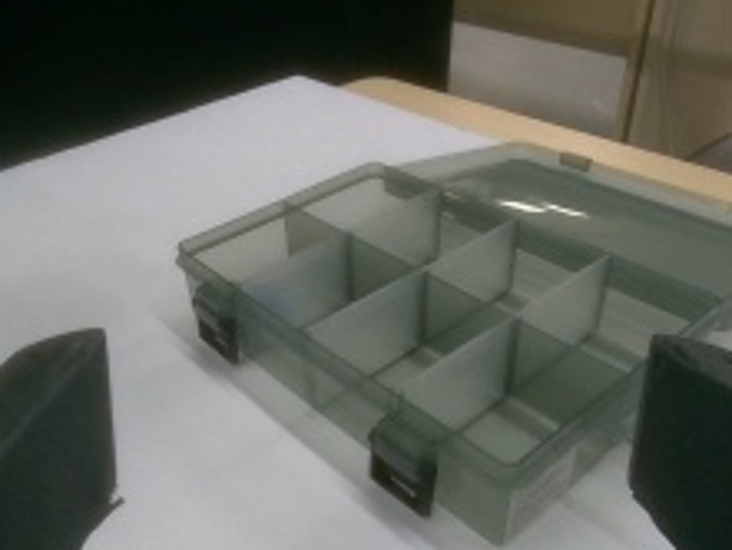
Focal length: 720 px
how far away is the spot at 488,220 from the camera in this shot 362 millimetres
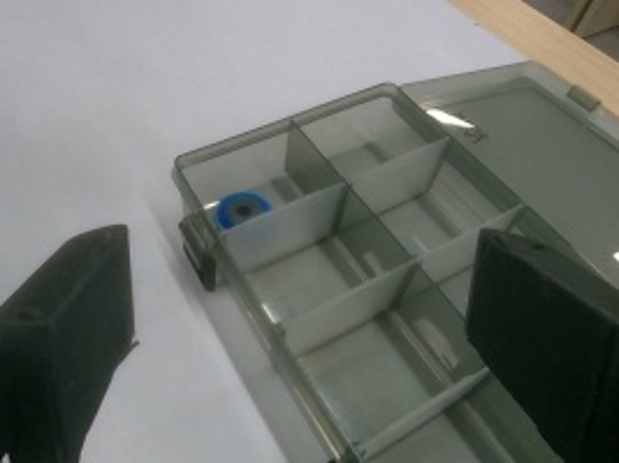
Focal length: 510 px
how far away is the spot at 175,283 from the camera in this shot 236 millimetres
